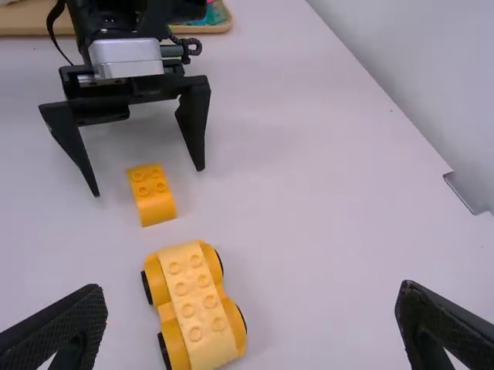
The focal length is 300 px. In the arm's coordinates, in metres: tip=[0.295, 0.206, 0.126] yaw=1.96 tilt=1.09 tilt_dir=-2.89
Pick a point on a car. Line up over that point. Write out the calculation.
Car: pixel (195, 304)
Where the gripper would land: (204, 353)
Offset right in the image ~ -0.009 m
Offset up in the image ~ 0.030 m
Image right, in the arm's axes = (cos(yaw), sin(yaw)) = (cos(1.96), sin(1.96)) = (-0.379, 0.925)
Image up, in the arm's axes = (-sin(yaw), cos(yaw)) = (-0.925, -0.379)
Move = offset right * image right + offset up * image up = -0.009 * (-0.379, 0.925) + 0.030 * (-0.925, -0.379) = (-0.024, -0.020) m
New position = tip + move = (0.295, 0.206) + (-0.024, -0.020) = (0.271, 0.186) m
Length of the move = sqrt((-0.024)**2 + (-0.020)**2) = 0.031 m
Lined up before moving (within 0.02 m)? 0.031 >= 0.02, so no
